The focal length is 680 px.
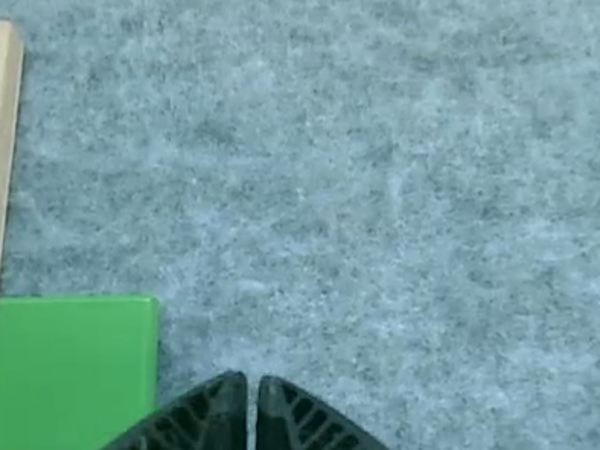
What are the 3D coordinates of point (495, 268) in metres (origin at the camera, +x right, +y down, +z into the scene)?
(0.046, 0.010, 0.160)

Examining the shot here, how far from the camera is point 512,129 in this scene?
17.3 cm

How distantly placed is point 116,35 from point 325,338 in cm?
9.6

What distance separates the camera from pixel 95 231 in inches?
6.42

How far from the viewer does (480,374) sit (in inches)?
5.98

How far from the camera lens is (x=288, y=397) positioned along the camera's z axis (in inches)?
4.64

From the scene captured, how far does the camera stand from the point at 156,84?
0.177 metres

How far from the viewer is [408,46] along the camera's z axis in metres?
0.182

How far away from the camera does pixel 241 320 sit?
156 millimetres

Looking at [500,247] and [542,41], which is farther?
[542,41]

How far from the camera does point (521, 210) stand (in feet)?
0.543

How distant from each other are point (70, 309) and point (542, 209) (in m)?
0.111

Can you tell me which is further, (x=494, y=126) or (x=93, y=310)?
(x=494, y=126)

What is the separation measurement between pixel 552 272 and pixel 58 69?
0.132m

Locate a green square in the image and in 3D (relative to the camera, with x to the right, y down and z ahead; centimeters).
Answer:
(67, 376), at (-4.9, 3.2, 14.2)

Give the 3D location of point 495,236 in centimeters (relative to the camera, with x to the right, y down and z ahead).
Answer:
(4.6, 0.3, 16.3)

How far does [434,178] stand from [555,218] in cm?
3.0
